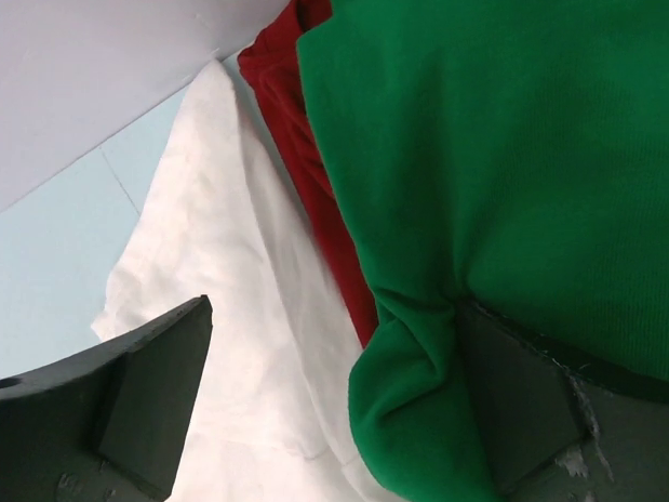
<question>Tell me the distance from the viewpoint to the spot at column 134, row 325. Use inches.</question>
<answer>Approximately 10.1 in</answer>
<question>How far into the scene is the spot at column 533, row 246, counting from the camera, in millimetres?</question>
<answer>Approximately 114 mm</answer>
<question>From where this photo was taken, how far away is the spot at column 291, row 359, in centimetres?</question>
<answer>Approximately 20.8 cm</answer>
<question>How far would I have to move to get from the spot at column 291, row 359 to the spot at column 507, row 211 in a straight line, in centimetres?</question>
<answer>Approximately 13.0 cm</answer>
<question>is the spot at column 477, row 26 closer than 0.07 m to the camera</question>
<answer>No</answer>
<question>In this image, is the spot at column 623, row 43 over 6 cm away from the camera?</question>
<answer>Yes</answer>
